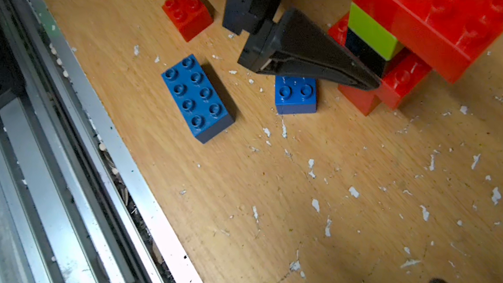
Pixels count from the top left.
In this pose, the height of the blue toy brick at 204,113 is one inch.
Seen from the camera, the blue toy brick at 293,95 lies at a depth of nine inches.
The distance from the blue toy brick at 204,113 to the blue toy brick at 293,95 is three inches.
